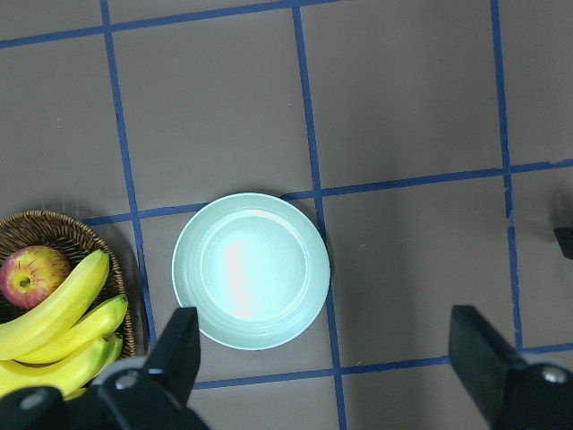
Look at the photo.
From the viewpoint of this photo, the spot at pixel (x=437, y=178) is 53cm away.
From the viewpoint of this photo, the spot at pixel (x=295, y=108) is 52cm away.
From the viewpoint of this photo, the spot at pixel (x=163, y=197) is 53cm away.
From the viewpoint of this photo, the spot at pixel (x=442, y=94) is 52cm away.
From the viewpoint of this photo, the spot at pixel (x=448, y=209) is 53cm away.
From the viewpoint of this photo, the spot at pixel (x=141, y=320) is 55cm away.
